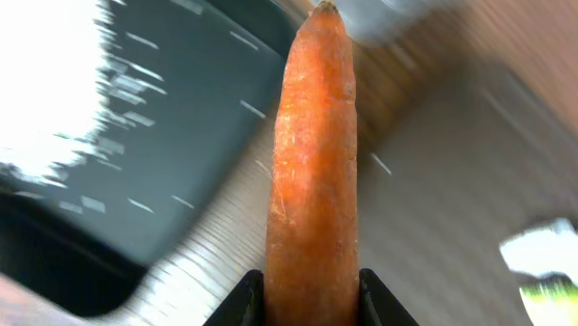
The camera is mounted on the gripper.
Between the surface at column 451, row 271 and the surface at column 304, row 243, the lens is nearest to the surface at column 304, row 243.
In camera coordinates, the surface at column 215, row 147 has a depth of 0.211 metres.
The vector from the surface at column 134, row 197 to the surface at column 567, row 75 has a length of 0.303 metres.
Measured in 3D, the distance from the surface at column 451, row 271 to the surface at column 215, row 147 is 0.178 metres.
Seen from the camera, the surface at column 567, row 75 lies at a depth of 0.228 metres.
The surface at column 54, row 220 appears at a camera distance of 0.205 metres.
